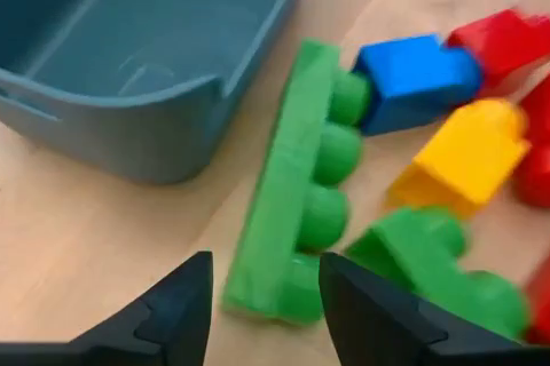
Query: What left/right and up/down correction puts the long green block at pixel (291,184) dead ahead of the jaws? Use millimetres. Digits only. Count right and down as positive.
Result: 12, -17
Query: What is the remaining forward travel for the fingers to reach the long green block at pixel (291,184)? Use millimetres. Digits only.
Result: 37
